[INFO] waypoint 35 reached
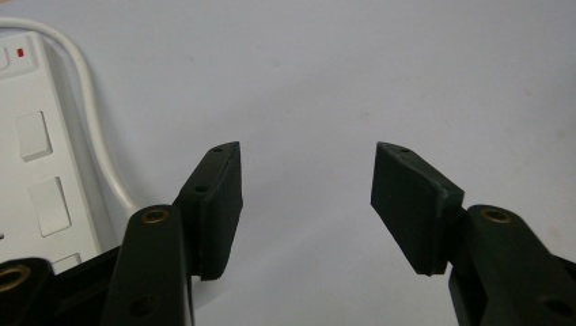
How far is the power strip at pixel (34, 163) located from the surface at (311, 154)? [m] 0.162 meters
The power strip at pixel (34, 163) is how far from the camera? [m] 0.160 meters
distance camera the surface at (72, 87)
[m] 0.202 meters
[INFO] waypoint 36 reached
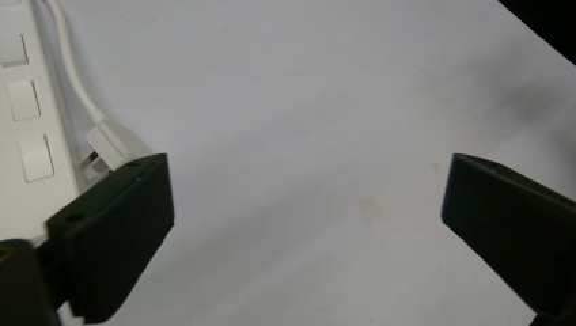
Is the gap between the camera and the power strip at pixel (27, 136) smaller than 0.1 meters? no
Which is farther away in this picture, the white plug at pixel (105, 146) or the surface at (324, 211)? the surface at (324, 211)
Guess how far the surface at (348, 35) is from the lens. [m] 0.323 meters
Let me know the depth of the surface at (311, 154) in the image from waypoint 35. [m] 0.206 meters
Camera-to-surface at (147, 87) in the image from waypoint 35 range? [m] 0.211 meters
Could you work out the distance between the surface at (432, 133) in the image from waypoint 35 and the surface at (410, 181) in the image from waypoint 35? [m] 0.161 meters
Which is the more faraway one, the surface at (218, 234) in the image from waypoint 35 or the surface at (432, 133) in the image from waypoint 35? the surface at (432, 133) in the image from waypoint 35
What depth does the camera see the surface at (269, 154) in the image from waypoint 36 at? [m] 0.237 meters
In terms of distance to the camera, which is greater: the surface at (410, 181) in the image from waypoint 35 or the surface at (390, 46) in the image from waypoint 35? the surface at (390, 46) in the image from waypoint 35
